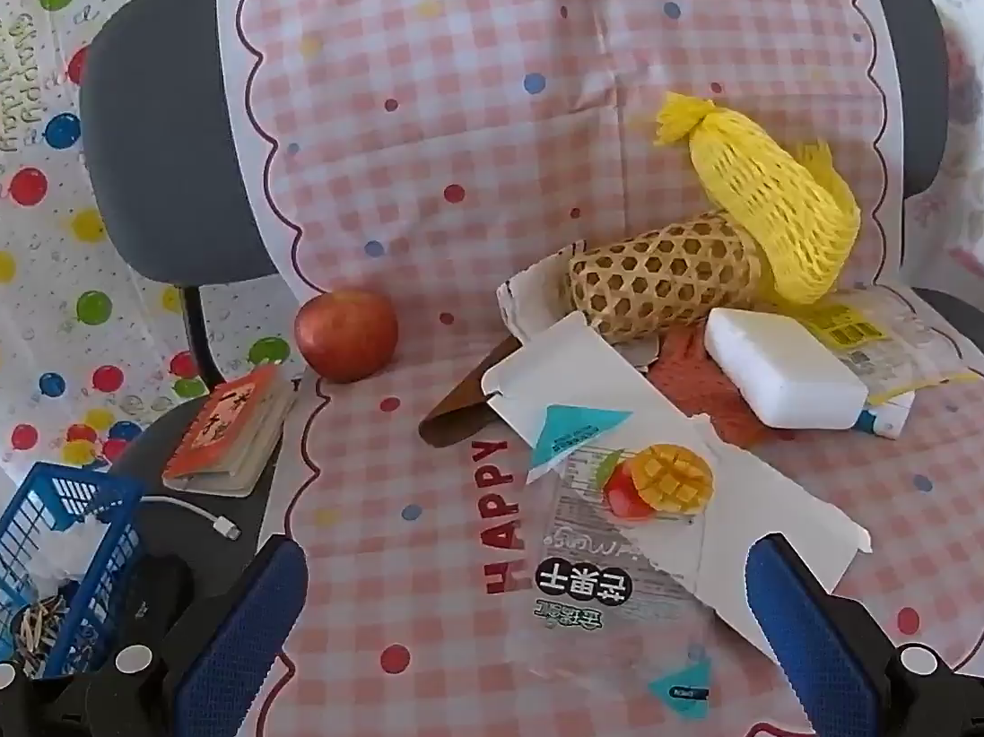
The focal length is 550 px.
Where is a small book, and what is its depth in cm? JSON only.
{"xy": [222, 455], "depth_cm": 32.0}
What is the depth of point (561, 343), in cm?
30.8
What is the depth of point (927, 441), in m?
0.310
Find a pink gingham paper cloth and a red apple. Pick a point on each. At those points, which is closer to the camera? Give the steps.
Pink gingham paper cloth: at (446, 87), depth ≈ 34.2 cm
Red apple: at (346, 333), depth ≈ 39.6 cm
Depths: 34.2 < 39.6
Closer: pink gingham paper cloth
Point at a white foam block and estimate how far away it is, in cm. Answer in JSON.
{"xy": [779, 366], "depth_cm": 28.6}
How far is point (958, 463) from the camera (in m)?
0.292
